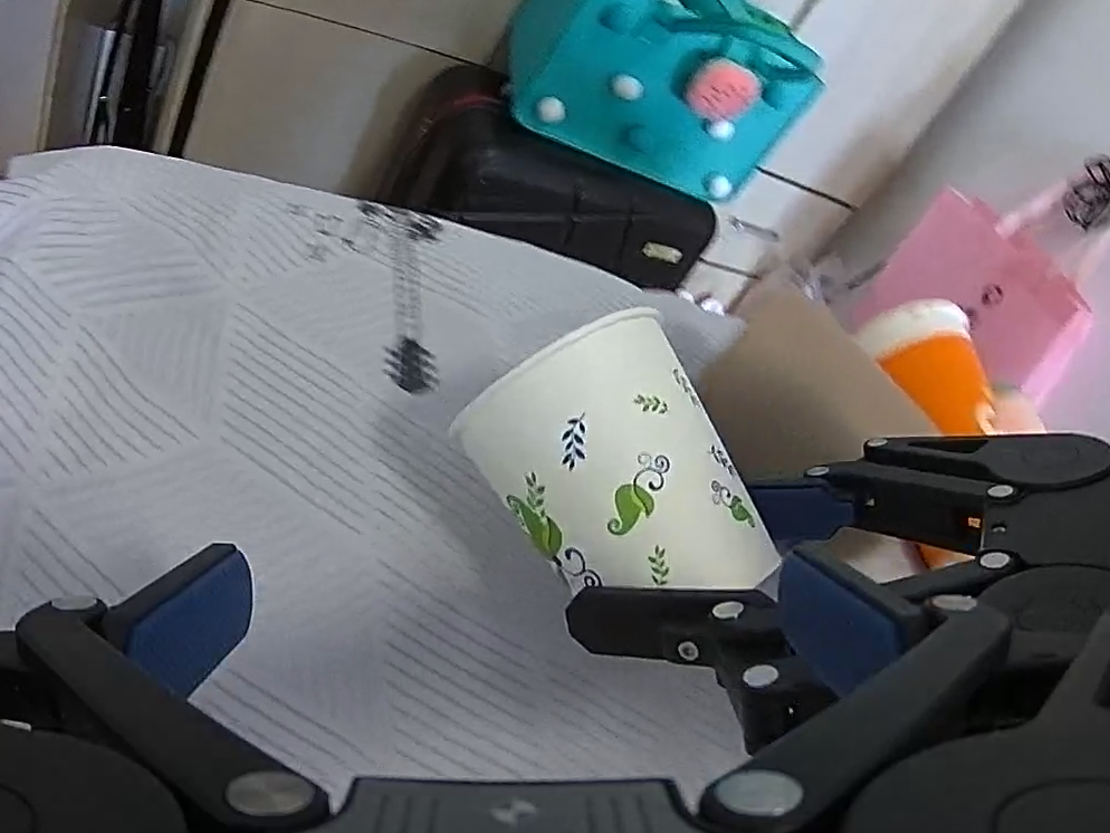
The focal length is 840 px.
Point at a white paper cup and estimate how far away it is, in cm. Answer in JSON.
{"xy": [600, 447], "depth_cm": 20.4}
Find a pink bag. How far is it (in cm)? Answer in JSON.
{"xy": [966, 255], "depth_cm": 98.3}
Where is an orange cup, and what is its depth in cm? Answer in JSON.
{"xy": [922, 346], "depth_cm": 37.9}
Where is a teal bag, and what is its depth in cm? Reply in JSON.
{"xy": [643, 64], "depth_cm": 75.7}
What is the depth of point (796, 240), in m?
1.27
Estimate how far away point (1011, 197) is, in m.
1.01
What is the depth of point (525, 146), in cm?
81.7
